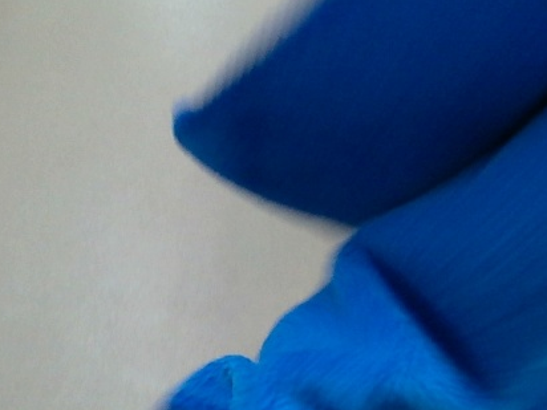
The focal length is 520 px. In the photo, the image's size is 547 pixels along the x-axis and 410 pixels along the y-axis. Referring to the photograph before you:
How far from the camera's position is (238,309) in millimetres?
365

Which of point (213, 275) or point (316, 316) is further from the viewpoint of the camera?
point (213, 275)

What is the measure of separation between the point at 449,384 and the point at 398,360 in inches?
0.53

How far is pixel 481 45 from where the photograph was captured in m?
0.10

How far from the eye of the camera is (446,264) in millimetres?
119

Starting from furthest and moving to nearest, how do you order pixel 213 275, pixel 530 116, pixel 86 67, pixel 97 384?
1. pixel 86 67
2. pixel 213 275
3. pixel 97 384
4. pixel 530 116

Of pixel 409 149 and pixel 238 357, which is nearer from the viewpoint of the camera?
pixel 409 149

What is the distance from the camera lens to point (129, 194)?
0.40m

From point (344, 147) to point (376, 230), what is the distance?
0.080 ft

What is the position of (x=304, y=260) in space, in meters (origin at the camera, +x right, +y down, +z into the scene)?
(0.024, 0.043, 0.395)

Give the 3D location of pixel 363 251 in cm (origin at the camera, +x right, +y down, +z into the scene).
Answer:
(2.3, 1.2, 13.0)

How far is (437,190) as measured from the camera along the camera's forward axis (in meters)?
0.12

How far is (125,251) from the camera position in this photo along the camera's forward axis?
375mm

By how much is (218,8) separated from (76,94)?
177 mm

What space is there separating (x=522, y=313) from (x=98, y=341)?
28.9 centimetres

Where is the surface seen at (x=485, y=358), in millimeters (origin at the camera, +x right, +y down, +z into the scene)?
(51, 37, 120)

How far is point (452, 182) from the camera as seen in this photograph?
11.9 centimetres

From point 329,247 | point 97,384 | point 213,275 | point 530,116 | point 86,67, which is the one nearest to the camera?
point 530,116

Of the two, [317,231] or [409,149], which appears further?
[317,231]

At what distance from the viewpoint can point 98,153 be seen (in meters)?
0.42

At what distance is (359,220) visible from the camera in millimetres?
136

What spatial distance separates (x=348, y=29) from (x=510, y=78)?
3.3 cm

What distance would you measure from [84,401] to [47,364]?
0.03m
